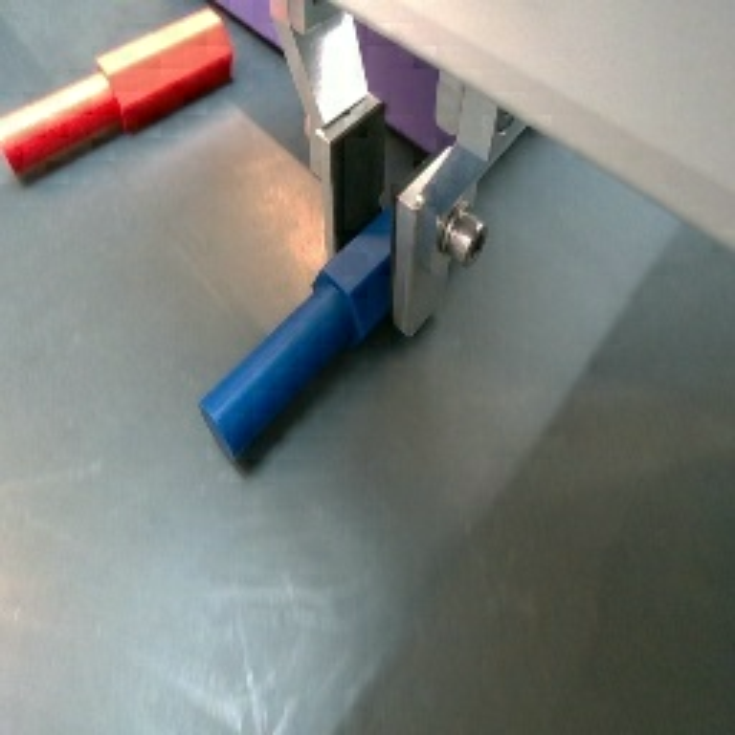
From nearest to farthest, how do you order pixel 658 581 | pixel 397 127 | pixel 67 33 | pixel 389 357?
1. pixel 658 581
2. pixel 389 357
3. pixel 397 127
4. pixel 67 33

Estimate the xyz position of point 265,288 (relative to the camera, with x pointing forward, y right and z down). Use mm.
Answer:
(156, -33, -21)

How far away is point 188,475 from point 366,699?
64 millimetres

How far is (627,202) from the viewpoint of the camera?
0.18m

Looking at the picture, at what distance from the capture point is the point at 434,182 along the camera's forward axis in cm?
11.9

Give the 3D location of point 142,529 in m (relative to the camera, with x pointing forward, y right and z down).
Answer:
(0.117, -0.057, 0.032)

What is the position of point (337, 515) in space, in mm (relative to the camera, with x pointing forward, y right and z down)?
(120, -6, 30)

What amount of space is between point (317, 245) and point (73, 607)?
11.1cm

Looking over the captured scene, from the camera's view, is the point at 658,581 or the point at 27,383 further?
the point at 27,383

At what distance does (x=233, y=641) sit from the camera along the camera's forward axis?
0.11 meters

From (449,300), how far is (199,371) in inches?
3.34

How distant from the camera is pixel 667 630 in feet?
0.22

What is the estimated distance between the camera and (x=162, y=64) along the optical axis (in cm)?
19.3

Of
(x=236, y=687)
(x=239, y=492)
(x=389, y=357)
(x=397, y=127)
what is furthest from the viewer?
(x=397, y=127)

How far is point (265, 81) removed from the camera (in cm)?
21.8

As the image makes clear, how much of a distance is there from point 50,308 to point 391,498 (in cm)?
12.5

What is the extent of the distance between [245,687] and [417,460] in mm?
61

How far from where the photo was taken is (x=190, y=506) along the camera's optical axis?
0.12 meters

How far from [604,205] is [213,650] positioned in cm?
18.2

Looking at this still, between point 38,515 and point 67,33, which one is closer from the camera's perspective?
point 38,515

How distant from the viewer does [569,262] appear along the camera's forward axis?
0.17 m

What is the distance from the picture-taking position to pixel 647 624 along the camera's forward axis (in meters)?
0.07

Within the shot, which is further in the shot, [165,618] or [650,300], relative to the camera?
[650,300]
